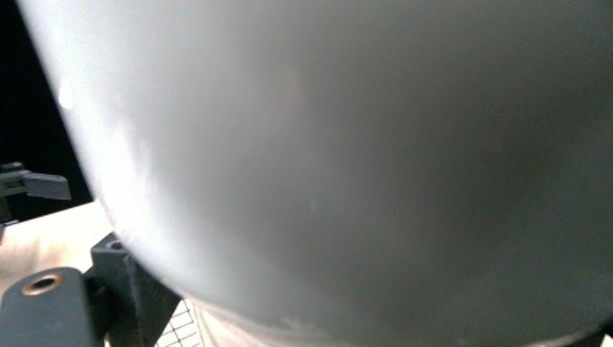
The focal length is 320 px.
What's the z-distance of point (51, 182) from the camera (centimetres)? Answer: Depth: 32.9 cm.
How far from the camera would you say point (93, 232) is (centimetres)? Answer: 38.8 cm.
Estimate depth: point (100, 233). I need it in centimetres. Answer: 38.4 cm from the camera.
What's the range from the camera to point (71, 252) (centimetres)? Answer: The camera is 36.0 cm from point (71, 252).
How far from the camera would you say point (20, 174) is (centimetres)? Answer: Looks like 32.5 cm.
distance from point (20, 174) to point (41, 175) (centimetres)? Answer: Around 1.6 cm.
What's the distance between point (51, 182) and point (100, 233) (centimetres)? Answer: My estimate is 8.6 cm.
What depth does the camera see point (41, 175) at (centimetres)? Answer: It's 33.5 cm away.
